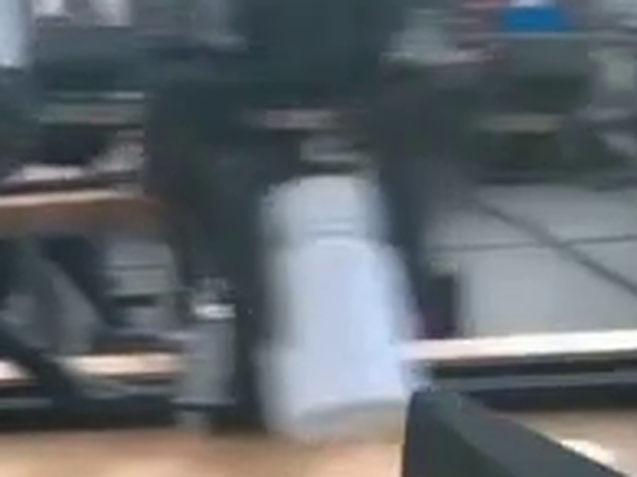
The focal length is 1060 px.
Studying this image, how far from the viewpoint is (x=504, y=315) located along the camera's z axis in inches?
143.06

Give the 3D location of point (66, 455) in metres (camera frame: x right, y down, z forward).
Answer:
(-0.174, 0.151, 0.715)

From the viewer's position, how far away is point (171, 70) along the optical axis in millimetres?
327

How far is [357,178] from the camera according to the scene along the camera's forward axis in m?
0.333

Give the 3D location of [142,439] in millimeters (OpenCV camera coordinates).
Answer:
(-126, 143, 744)

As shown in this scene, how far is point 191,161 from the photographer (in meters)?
0.333

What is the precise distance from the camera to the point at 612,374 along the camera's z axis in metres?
0.806

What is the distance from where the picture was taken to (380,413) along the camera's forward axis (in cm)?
29.9

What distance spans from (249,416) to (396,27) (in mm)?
460

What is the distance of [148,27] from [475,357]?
0.568m

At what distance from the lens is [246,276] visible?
0.325m

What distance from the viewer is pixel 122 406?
0.767 metres

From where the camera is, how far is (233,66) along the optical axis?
33.1cm

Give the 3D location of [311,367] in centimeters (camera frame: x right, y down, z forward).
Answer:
(-0.3, 3.6, 30.2)

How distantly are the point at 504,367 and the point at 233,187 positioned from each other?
1.765 feet
